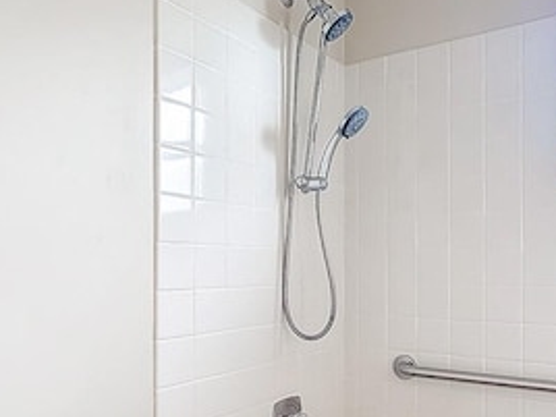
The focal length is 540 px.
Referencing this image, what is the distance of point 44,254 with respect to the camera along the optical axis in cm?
104

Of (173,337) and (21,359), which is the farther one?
(173,337)

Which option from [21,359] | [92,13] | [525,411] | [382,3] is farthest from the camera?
[382,3]

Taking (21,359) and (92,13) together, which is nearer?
(21,359)

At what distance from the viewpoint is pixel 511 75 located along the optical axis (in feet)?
5.34

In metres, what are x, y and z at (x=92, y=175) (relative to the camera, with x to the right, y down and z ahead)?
(-0.37, -0.06, 1.14)

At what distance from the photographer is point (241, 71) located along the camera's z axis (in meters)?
1.54

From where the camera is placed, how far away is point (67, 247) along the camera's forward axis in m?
1.08

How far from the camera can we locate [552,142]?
153 centimetres

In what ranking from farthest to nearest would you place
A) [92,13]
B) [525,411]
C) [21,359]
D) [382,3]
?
[382,3] > [525,411] > [92,13] > [21,359]

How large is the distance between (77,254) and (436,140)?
1.16m

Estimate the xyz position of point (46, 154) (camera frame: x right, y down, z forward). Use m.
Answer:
(-0.42, -0.09, 1.07)

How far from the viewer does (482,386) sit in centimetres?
158

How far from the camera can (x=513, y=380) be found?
1.49 meters

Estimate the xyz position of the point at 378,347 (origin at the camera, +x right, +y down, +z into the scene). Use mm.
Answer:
(355, 489, 1802)

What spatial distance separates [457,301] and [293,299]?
1.71 feet

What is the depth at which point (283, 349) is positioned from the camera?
1615 mm

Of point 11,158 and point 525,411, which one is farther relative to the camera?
point 525,411

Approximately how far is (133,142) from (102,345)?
44 centimetres

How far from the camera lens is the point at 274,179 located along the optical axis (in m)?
1.64

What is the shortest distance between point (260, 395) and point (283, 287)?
320 millimetres

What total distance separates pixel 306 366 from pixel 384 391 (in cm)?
30

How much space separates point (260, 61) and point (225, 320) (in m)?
0.74
